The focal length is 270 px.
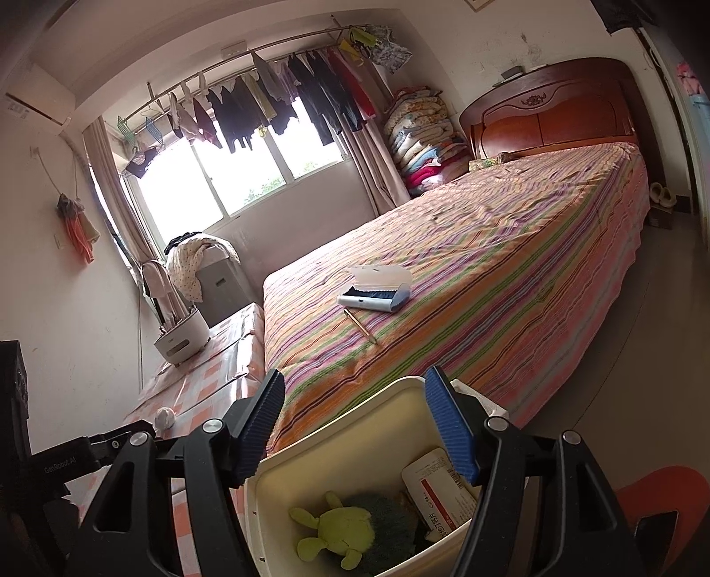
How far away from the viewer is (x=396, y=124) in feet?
7.585

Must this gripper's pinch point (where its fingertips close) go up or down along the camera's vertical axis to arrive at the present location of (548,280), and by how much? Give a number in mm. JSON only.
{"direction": "up", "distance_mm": 78}

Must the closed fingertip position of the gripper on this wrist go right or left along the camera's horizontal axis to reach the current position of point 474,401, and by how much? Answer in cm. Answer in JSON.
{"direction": "right", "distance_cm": 4.2}

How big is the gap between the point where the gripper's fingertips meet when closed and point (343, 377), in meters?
0.221

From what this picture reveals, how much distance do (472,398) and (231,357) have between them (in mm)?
633

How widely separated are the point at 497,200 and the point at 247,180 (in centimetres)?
255.4

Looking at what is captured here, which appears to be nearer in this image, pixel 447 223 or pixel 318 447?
pixel 318 447

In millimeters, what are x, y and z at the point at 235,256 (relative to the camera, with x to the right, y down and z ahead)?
(-1037, -395, 2189)

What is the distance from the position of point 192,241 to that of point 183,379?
5.586ft

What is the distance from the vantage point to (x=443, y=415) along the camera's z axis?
9.0 centimetres

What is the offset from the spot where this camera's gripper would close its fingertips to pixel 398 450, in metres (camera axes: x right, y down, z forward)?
(0.049, 0.134, 0.150)

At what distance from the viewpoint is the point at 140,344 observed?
1.156 metres

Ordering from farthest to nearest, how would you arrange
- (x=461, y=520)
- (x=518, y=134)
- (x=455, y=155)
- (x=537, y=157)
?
(x=455, y=155) > (x=518, y=134) > (x=537, y=157) > (x=461, y=520)

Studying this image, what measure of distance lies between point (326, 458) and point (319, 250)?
126.9cm

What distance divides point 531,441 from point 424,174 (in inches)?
105.83

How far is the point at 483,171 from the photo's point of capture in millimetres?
1586

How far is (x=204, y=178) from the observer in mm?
2310

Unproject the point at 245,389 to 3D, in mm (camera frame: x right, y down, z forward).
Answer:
(-192, 152, 435)

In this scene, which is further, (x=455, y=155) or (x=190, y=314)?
(x=455, y=155)

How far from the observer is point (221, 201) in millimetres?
2424

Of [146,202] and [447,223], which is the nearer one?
[447,223]

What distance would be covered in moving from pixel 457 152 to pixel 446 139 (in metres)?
0.180

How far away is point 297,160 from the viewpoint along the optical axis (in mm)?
2645

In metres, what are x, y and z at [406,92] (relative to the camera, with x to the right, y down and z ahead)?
(0.501, -2.028, 2.040)

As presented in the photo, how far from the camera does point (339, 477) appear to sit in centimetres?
26.1

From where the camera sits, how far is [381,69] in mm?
2363

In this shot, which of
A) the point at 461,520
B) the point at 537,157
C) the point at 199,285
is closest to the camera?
the point at 461,520
